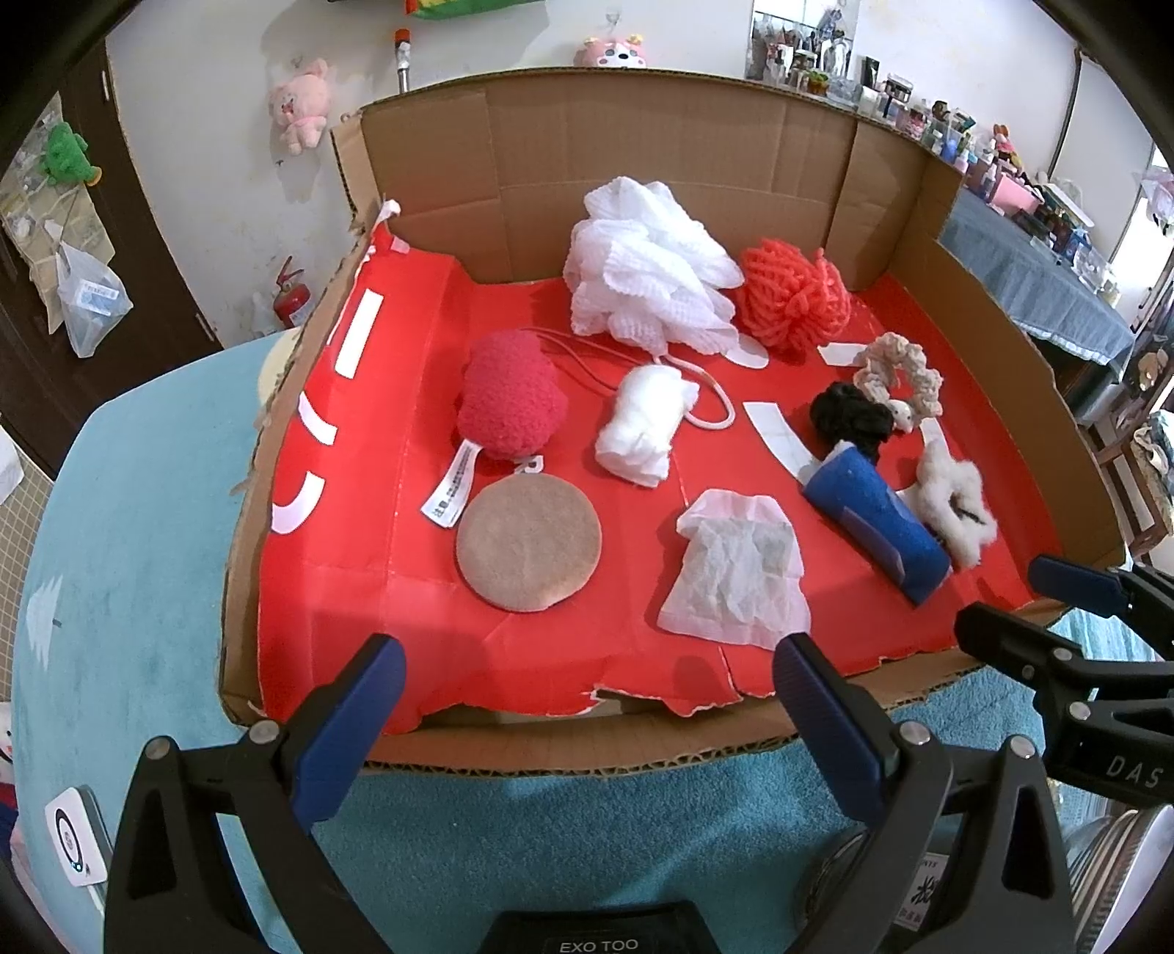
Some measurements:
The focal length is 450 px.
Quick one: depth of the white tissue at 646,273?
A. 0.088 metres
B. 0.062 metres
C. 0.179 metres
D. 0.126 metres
C.
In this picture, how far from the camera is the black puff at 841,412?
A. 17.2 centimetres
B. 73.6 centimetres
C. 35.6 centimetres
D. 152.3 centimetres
A.
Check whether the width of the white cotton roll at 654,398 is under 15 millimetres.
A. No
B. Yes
A.
